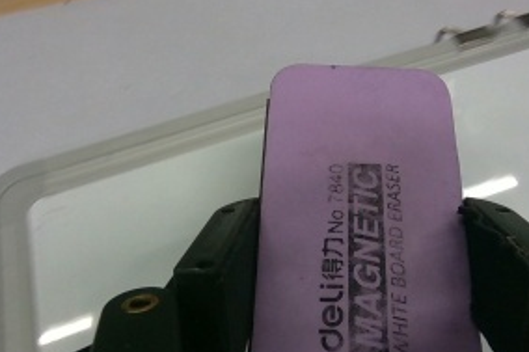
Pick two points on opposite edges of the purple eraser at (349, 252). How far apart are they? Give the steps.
Physical size ≈ 4.3 cm
Endpoints: (259, 252), (464, 252)
Size in pixels = 464 − 259 = 205 px
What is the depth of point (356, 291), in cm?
8.2
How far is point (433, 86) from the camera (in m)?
0.102
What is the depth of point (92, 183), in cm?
15.7
